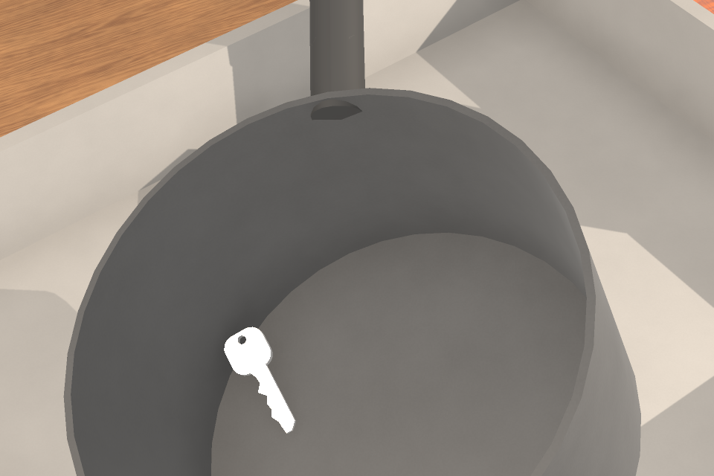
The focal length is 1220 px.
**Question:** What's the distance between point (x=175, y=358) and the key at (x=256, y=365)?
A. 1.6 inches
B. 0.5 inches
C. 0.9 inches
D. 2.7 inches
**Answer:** A. 1.6 inches

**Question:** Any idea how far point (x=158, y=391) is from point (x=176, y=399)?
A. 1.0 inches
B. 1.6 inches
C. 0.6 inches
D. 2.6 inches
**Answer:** C. 0.6 inches

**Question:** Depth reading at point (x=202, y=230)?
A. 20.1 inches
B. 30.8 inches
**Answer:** A. 20.1 inches

